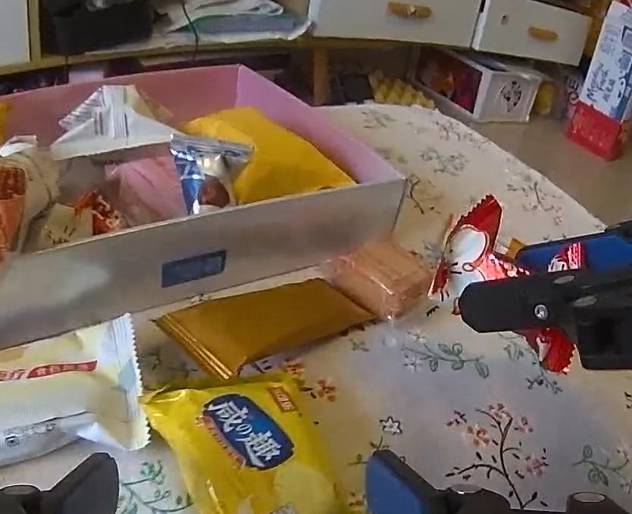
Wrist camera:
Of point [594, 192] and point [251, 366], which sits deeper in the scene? Point [594, 192].
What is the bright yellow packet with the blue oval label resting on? A floral tablecloth
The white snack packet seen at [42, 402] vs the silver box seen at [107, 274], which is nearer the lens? The white snack packet.
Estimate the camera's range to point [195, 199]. Approximately 25.3 cm.
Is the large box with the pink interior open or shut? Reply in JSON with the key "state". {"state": "open"}
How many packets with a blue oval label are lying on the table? One
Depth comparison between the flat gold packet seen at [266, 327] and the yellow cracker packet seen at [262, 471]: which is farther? The flat gold packet.
